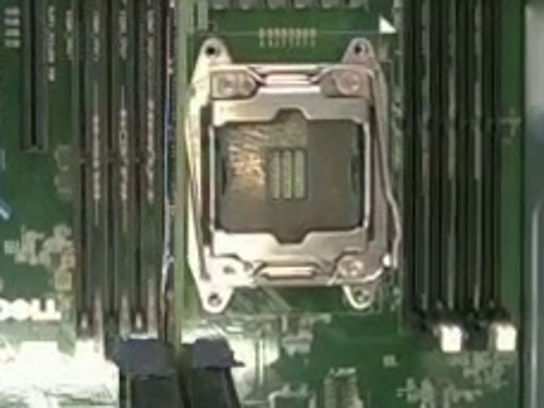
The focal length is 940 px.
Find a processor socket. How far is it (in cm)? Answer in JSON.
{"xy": [289, 146], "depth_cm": 35.4}
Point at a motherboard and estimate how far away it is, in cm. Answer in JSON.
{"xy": [94, 65], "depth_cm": 35.3}
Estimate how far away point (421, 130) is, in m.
0.357
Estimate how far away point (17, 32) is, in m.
0.353
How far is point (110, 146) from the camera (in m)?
0.353
